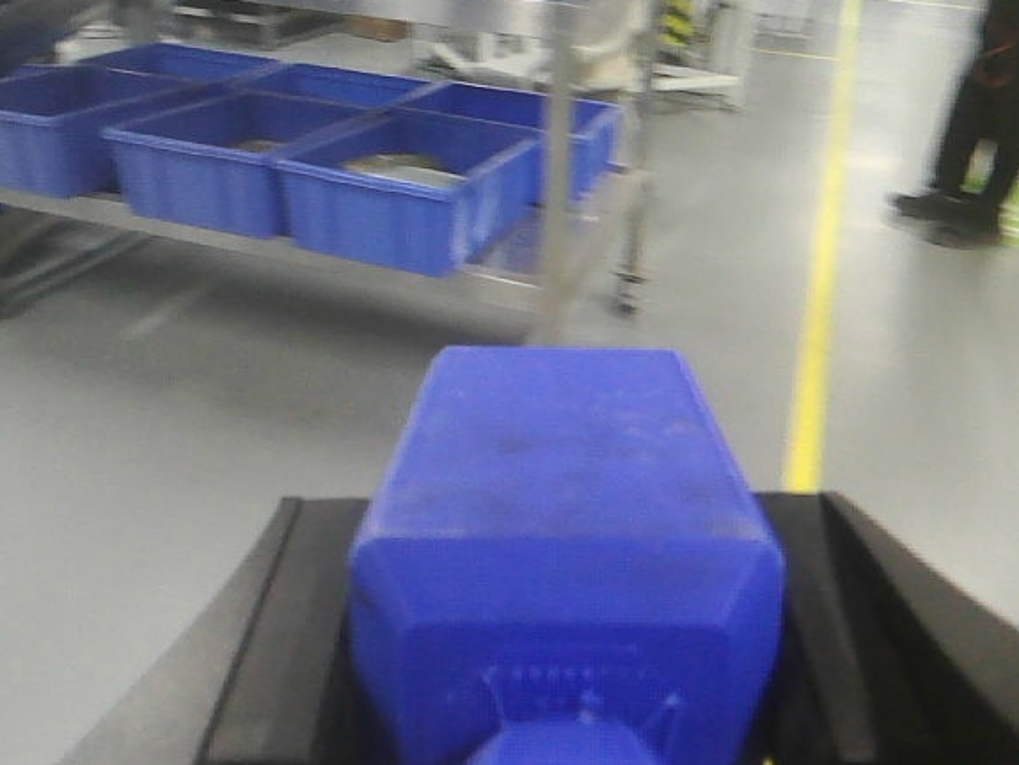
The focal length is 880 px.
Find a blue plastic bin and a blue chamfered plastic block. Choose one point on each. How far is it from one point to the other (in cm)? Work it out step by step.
Blue plastic bin: pixel (354, 215), depth ≈ 154.8 cm
Blue chamfered plastic block: pixel (567, 556), depth ≈ 8.3 cm
Offset across the image ≈ 41.4 cm
Depth offset = 154.8 − 8.3 = 146.5 cm
Total distance = √(offset across the image² + depth offset²) = √(41.4² + 146.5²) = 152.2 cm
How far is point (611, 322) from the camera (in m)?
2.205
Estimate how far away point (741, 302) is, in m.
2.320
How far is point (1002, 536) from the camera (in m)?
1.580
